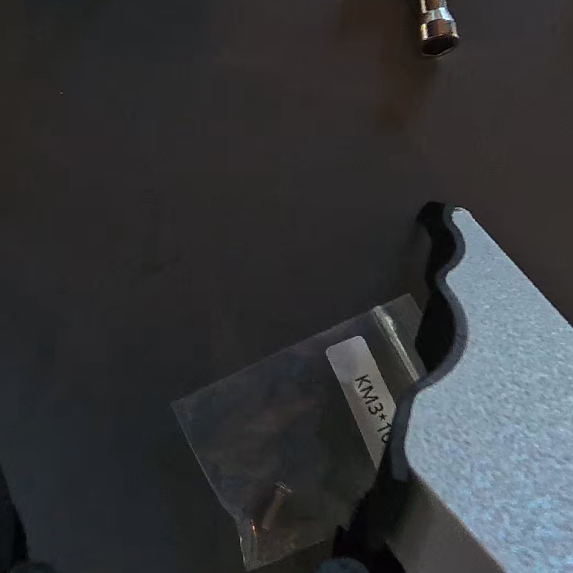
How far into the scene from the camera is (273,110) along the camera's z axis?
15.4 centimetres

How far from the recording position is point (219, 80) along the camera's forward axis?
0.15m

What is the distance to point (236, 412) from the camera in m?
0.14

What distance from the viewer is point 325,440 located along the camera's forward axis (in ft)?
0.46

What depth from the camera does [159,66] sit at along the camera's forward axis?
15.2cm

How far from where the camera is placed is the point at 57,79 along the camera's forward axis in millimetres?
147
